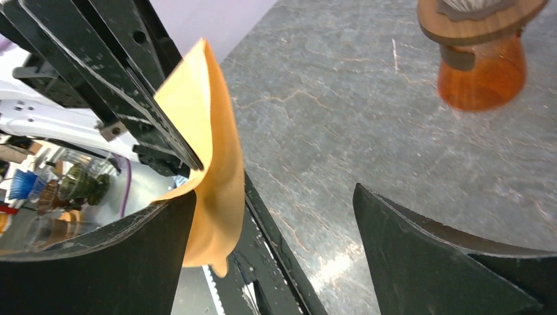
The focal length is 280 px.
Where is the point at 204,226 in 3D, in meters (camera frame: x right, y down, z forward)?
(-0.038, 0.036, 0.147)

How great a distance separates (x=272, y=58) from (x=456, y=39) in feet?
1.356

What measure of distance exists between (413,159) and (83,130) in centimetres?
48.4

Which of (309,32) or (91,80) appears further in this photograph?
(309,32)

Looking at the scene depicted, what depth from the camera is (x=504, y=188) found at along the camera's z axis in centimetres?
30.0

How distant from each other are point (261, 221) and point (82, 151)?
1.941 ft

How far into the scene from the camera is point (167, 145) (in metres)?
0.187

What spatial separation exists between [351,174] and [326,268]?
133 mm

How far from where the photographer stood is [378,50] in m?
0.458

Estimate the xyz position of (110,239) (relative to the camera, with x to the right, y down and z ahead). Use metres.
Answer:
(-0.047, 0.023, 0.079)

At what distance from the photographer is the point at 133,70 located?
6.32 inches

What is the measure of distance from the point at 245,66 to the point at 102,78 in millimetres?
517

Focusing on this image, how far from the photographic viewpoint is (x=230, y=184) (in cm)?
14.7

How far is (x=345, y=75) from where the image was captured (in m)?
0.476

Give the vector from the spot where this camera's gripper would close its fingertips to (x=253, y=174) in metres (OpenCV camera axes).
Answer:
(-0.040, 0.013, 0.358)

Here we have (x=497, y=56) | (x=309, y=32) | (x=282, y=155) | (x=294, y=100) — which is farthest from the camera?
(x=309, y=32)

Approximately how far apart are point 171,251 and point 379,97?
0.389 m

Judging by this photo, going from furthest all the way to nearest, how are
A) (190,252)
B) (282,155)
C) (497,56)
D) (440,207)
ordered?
(282,155), (440,207), (497,56), (190,252)

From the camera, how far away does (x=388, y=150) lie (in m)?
0.387

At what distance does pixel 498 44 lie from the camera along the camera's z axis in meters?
0.258

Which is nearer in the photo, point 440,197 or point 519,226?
point 519,226

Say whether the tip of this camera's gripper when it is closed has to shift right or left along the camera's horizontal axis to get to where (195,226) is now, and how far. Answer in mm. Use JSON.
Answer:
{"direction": "left", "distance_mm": 40}

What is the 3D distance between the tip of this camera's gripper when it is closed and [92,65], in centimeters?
12.1

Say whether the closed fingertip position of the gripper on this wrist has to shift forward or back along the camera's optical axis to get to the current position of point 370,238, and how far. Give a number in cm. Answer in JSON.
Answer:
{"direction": "back", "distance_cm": 2.7}

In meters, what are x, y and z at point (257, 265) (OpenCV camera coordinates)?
(-0.031, 0.164, 0.431)

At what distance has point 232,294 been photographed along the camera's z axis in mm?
431
